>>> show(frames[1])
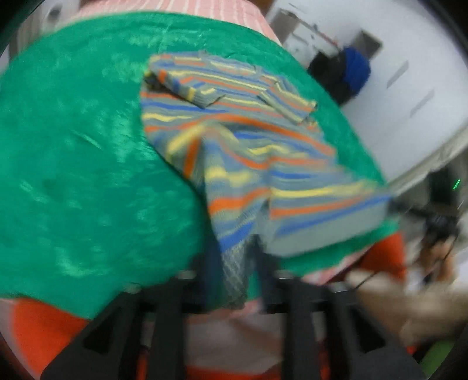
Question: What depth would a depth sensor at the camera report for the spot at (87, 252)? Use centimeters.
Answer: 13.3 centimetres

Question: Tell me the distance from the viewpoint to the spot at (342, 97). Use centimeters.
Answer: 170.1 centimetres

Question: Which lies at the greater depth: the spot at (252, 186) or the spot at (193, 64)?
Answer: The spot at (193, 64)

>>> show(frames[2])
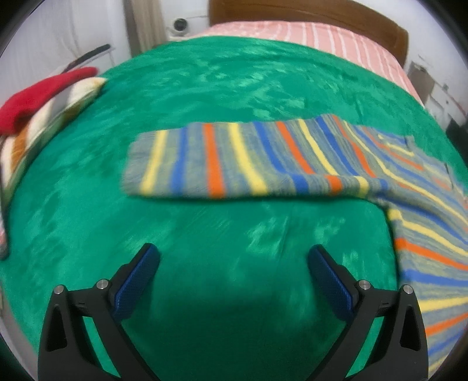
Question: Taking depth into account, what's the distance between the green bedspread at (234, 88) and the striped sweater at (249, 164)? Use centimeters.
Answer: 16.5 centimetres

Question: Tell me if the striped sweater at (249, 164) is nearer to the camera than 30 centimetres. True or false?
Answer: True

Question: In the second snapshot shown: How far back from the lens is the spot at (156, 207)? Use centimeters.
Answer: 12.7 centimetres

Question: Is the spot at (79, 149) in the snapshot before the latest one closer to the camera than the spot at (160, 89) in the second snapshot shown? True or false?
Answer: True

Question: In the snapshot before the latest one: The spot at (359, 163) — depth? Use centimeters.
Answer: 42.1 centimetres

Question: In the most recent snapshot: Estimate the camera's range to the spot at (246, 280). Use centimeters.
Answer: 10.0 centimetres

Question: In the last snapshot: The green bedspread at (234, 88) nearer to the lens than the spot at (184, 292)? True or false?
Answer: False

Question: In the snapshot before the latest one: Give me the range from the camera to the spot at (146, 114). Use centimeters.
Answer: 22.0 centimetres

